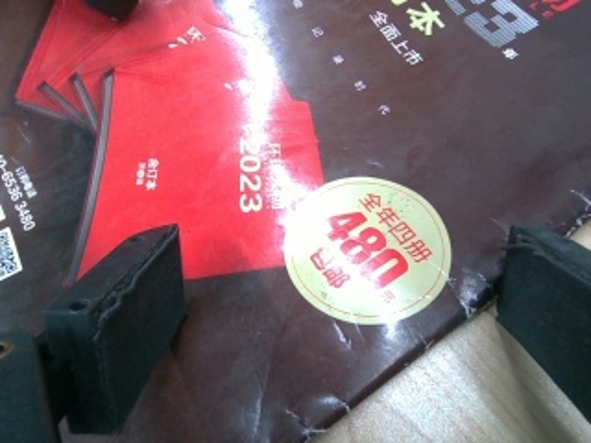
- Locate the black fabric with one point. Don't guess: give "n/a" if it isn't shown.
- n/a
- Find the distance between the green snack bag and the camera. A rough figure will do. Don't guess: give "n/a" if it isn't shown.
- n/a
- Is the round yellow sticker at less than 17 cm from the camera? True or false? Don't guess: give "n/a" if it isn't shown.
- true
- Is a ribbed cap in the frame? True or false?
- false
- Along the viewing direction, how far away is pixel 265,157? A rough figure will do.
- 12 cm
